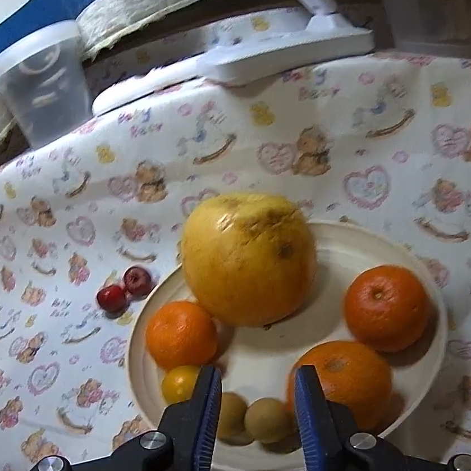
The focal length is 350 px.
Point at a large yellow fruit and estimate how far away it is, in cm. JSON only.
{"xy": [247, 248], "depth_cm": 18.2}
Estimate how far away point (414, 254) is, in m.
0.24
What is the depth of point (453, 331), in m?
0.22
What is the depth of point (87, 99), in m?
0.27
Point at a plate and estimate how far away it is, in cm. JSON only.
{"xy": [256, 359], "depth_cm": 20.8}
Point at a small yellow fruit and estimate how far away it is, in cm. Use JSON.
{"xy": [178, 384], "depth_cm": 17.6}
